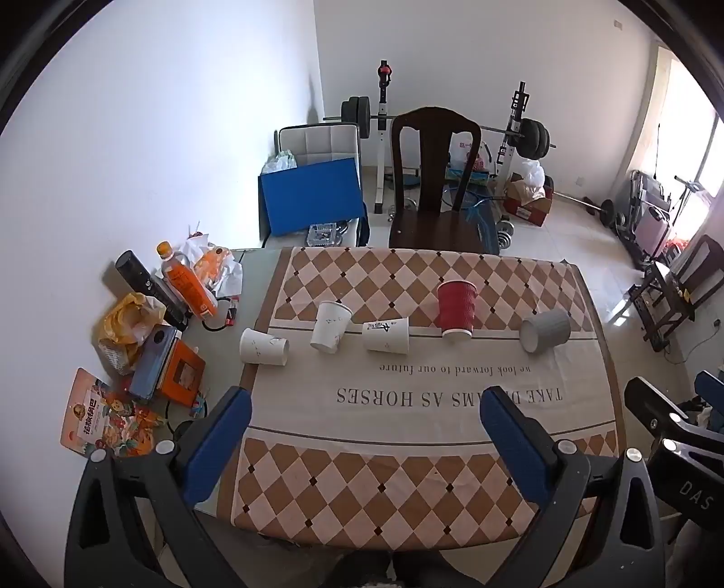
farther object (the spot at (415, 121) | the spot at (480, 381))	The spot at (415, 121)
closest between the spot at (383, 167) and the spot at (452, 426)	The spot at (452, 426)
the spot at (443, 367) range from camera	54 centimetres
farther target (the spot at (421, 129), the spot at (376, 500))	The spot at (421, 129)
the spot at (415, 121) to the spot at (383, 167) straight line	109 centimetres
